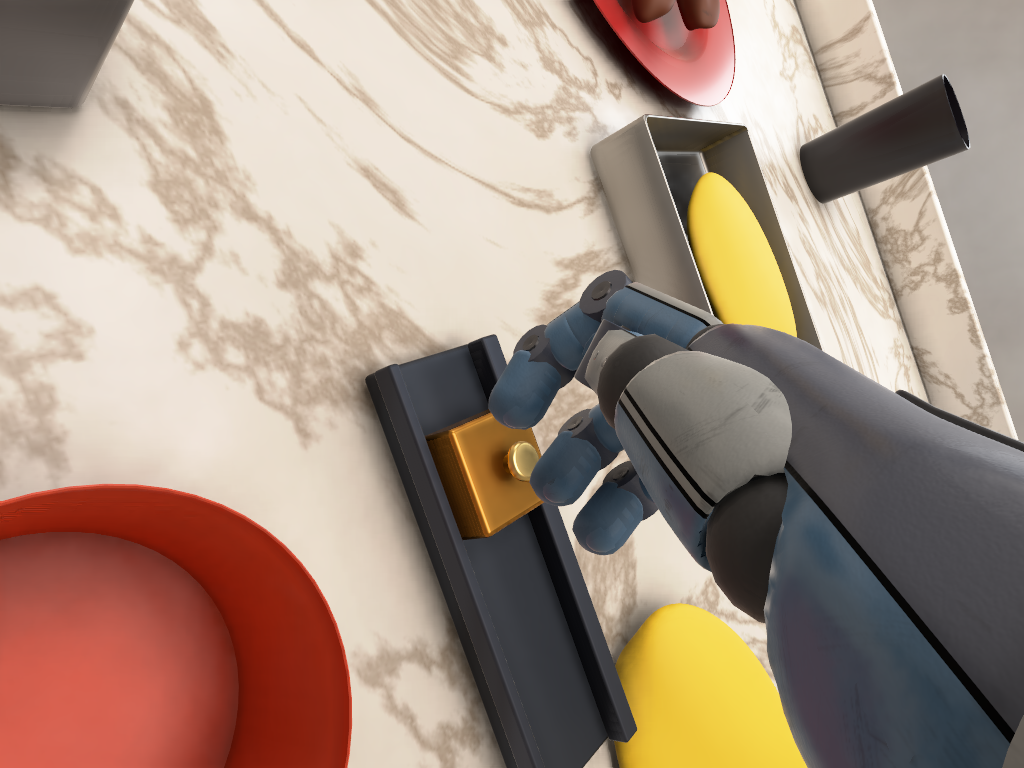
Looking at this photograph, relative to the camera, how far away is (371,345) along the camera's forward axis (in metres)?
0.340

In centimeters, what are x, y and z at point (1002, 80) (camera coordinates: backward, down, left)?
(-150.2, -69.1, -111.7)

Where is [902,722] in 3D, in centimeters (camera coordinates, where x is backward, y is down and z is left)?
(-5.4, 2.8, -3.2)

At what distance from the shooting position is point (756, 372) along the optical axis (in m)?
0.095

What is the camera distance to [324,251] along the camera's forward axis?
1.094ft

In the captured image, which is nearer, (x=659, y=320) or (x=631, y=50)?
(x=659, y=320)

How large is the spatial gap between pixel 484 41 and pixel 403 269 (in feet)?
0.692

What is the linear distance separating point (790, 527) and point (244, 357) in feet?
0.877

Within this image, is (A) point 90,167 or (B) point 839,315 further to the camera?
(B) point 839,315

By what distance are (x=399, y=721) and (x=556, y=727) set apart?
0.306 feet

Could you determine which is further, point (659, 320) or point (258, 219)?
point (258, 219)

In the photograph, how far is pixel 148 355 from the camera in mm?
263

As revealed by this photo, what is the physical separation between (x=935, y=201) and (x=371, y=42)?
3.304 ft

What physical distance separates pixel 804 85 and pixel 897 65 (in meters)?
0.825

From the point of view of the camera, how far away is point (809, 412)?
0.269ft

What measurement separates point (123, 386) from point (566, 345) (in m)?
0.191

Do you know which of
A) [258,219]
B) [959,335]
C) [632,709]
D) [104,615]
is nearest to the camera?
[104,615]

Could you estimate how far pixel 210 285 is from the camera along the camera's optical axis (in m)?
0.288

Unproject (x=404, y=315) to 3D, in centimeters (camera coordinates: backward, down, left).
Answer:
(-36.0, -3.7, 5.9)

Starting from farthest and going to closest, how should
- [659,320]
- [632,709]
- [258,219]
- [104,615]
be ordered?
1. [632,709]
2. [258,219]
3. [104,615]
4. [659,320]

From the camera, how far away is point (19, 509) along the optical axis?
0.580ft

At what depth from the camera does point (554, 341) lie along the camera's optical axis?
0.156m

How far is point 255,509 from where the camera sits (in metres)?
0.279
